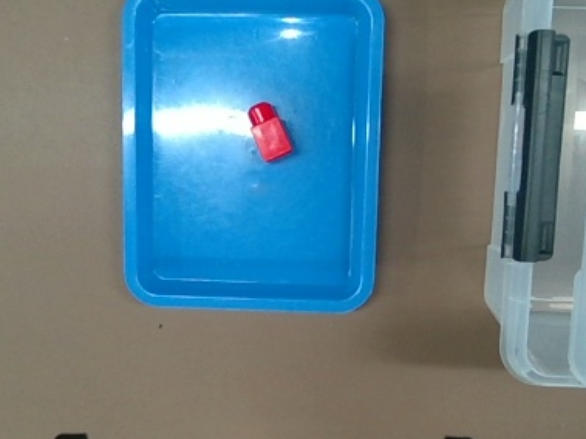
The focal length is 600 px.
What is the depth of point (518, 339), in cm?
48.6
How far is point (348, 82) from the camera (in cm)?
62.9
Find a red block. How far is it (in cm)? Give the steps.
Location: (271, 132)
Edge pixels: (258, 104), (279, 158)
Apparent size = √((279 − 258)² + (158 − 104)²) = 58 px
True size ≈ 5.8 cm
Distance from the camera = focal length × true size ÷ apparent size = 600 × 5.8 ÷ 58 = 60.0 cm
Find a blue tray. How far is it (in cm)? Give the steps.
Location: (152, 178)
Edge pixels: (122, 147), (381, 147)
Apparent size = 381 − 122 = 259 px
True size ≈ 26.7 cm
Distance from the camera = focal length × true size ÷ apparent size = 600 × 26.7 ÷ 259 = 61.9 cm
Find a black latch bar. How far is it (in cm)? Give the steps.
Location: (534, 147)
Edge pixels: (531, 262), (548, 29)
Apparent size = √((548 − 531)² + (262 − 29)²) = 234 px
True size ≈ 17.7 cm
Distance from the camera = focal length × true size ÷ apparent size = 600 × 17.7 ÷ 234 = 45.4 cm
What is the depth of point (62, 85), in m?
0.638
